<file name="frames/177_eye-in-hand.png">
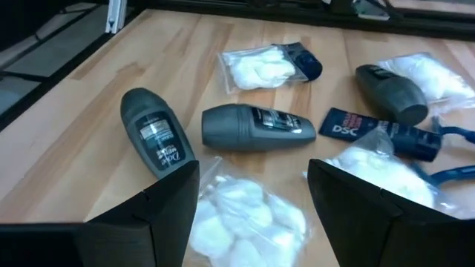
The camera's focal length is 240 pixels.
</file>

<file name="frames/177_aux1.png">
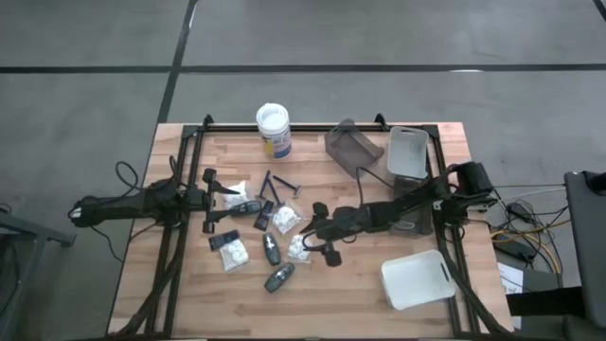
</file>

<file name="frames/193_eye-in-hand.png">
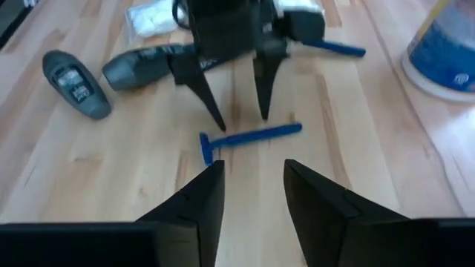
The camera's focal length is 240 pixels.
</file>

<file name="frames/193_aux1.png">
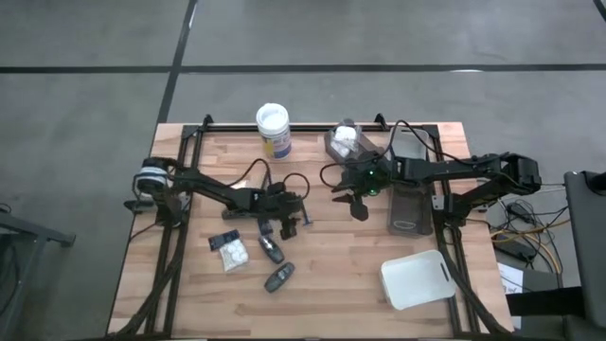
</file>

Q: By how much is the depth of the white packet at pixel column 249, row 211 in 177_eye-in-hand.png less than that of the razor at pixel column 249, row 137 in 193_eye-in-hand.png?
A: 87 mm
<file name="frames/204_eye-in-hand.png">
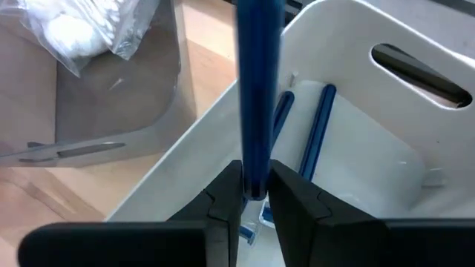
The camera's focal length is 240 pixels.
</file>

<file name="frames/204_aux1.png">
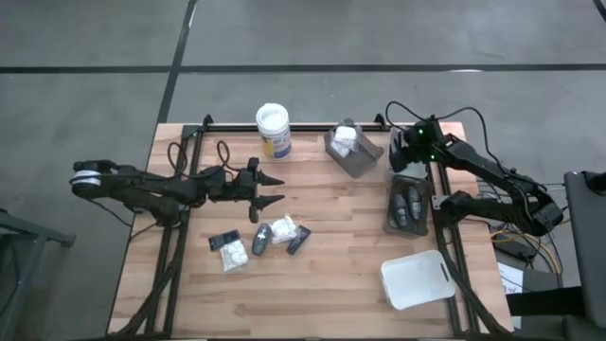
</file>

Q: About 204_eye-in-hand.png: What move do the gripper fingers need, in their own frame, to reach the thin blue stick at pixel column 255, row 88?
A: left by 5 mm, then up by 43 mm, then back by 29 mm
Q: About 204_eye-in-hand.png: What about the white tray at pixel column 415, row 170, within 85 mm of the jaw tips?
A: no
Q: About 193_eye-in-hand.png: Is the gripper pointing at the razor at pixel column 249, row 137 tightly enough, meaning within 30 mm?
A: no
